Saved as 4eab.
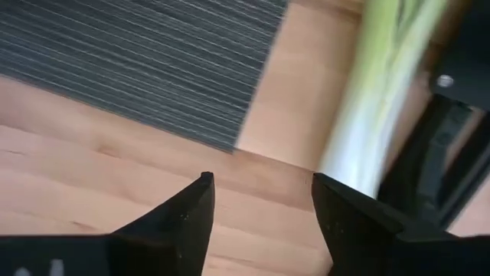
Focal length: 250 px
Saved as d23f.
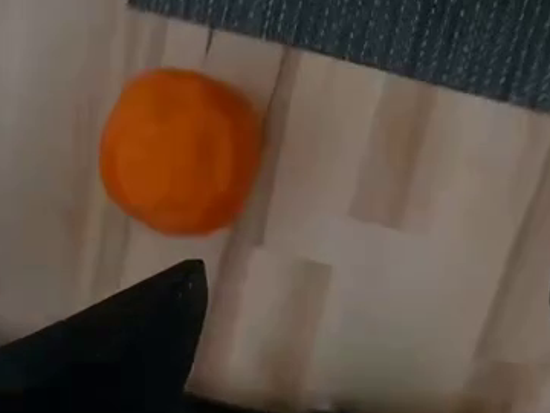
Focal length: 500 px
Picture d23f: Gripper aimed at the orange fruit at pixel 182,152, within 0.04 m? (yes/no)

no

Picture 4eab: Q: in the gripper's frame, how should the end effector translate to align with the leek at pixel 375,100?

0.085 m to the right, 0.019 m up

